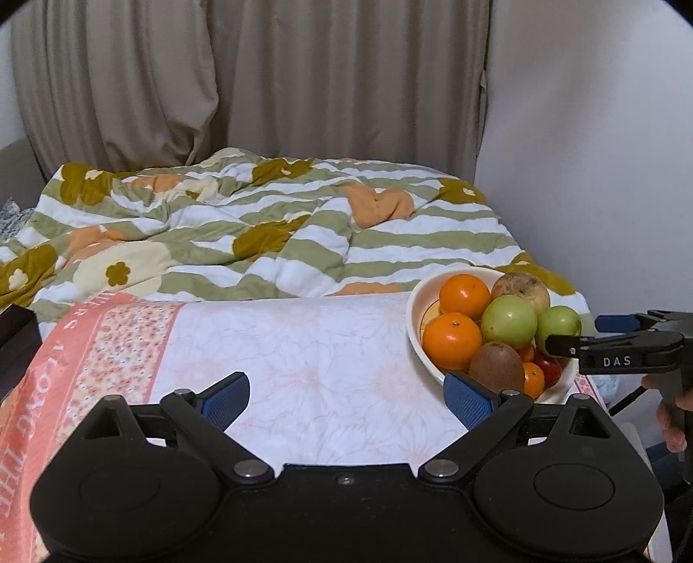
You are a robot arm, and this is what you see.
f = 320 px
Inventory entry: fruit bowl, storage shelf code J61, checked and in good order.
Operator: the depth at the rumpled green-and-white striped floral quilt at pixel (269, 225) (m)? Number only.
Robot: 0.782
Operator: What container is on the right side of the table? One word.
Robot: Bowl
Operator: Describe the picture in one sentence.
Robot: A black gripper reaches over a table with a pale floral cloth and a bowl of fruit, with a striped floral quilt and grey-brown curtains behind, and another gripper held by a hand at the right.
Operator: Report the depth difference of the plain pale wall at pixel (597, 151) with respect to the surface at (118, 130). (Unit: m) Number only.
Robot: -0.361
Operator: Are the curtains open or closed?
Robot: The curtains are drawn closed.
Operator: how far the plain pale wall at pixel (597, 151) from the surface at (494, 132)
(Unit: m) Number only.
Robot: 0.550
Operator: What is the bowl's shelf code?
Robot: Shelf code J61
